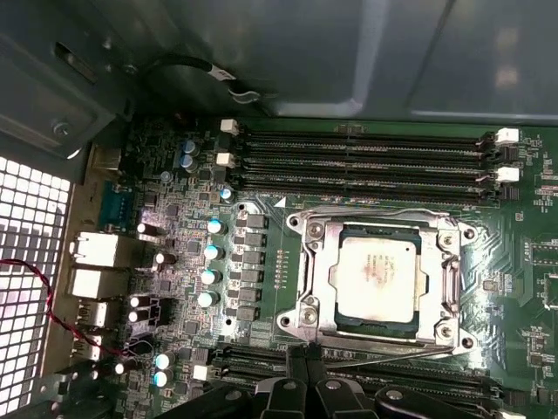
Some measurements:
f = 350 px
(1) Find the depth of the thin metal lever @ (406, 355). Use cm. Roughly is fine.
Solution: I'd estimate 18 centimetres.
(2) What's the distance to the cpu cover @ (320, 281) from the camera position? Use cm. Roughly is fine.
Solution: That's 19 centimetres.
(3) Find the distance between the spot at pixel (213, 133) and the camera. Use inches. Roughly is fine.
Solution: Roughly 8 inches from the viewpoint.
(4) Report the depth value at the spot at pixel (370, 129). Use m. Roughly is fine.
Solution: 0.20 metres.
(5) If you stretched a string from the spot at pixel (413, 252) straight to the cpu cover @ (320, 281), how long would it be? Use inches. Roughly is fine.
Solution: They're about 2 inches apart.
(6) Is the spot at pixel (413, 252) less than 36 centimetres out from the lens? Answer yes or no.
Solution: yes
